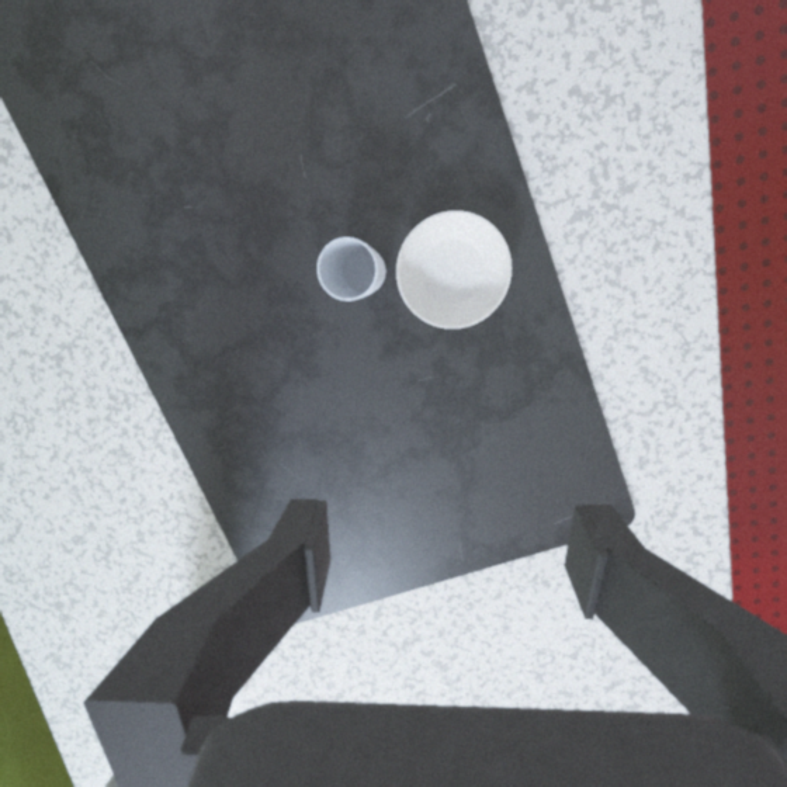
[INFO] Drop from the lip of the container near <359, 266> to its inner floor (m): 0.066 metres
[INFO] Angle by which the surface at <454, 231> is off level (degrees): 39°
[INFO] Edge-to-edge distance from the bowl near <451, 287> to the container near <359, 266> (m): 0.010 metres
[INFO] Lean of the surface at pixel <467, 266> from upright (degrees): 90°
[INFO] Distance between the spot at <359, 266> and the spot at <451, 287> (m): 0.074 metres
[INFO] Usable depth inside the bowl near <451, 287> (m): 0.023 metres
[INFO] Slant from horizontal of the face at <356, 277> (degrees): 1°
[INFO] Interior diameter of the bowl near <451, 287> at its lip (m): 0.079 metres
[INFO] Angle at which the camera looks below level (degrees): 75°
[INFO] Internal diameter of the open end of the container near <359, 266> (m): 0.037 metres
